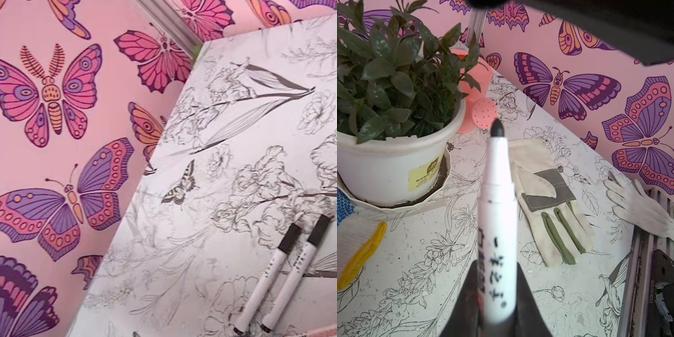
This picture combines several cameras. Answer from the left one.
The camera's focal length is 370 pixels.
deeper object, the spot at pixel (98, 205) vs the spot at pixel (261, 60):
the spot at pixel (98, 205)
deeper object, the spot at pixel (113, 10) vs the spot at pixel (227, 185):
the spot at pixel (113, 10)
measured depth of the spot at pixel (125, 256):
675 mm
the spot at pixel (48, 200) depth from viewpoint:
749 mm
the spot at pixel (120, 249) depth estimate:
697 mm
